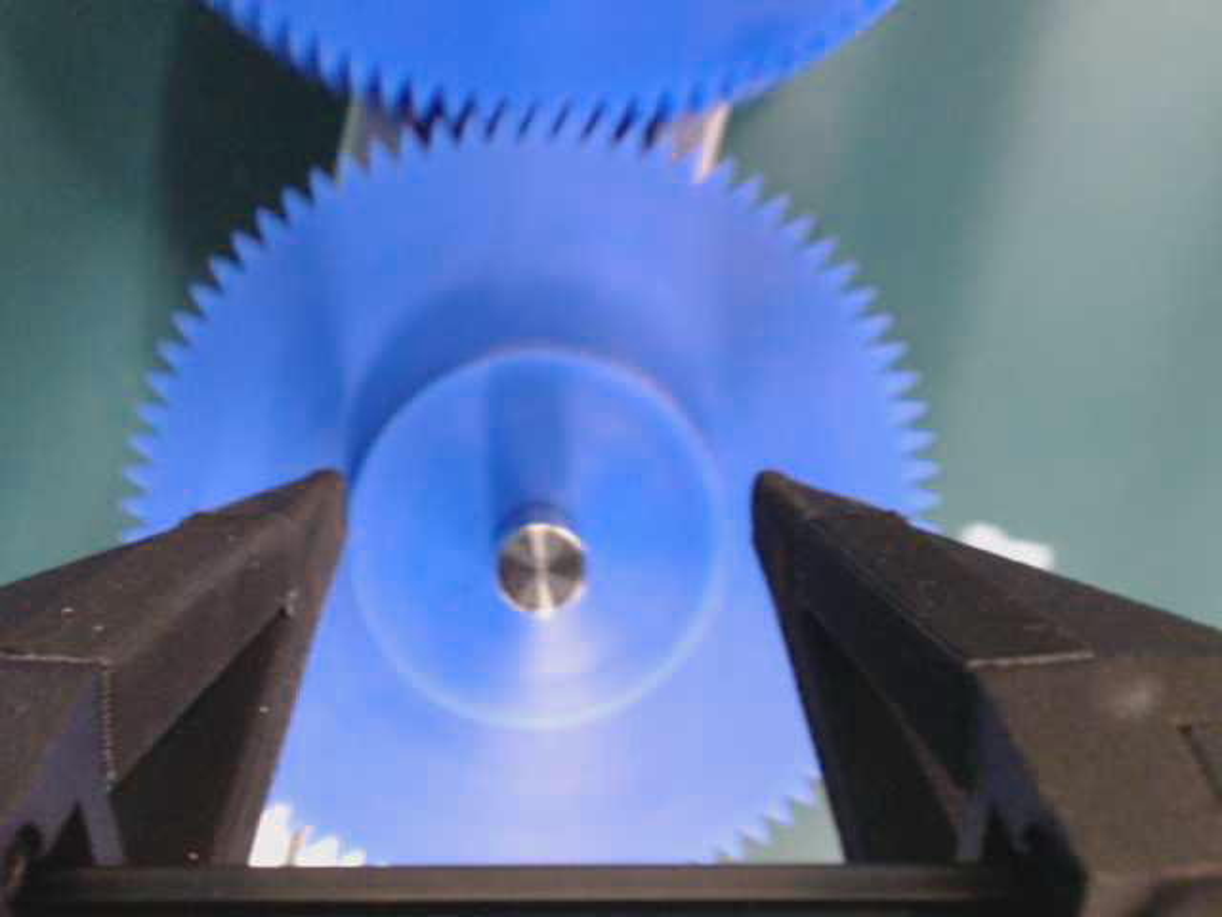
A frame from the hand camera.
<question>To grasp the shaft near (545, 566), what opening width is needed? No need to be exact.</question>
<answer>Roughly 12 millimetres.</answer>
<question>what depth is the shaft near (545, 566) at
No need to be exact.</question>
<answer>The shaft near (545, 566) sits about 161 millimetres away.</answer>
